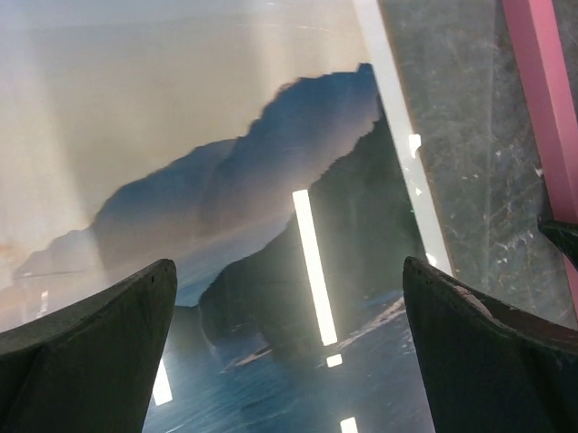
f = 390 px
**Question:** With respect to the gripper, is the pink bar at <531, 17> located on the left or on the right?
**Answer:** Right.

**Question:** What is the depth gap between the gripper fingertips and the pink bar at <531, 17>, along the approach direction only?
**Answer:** I'd say 189 mm.

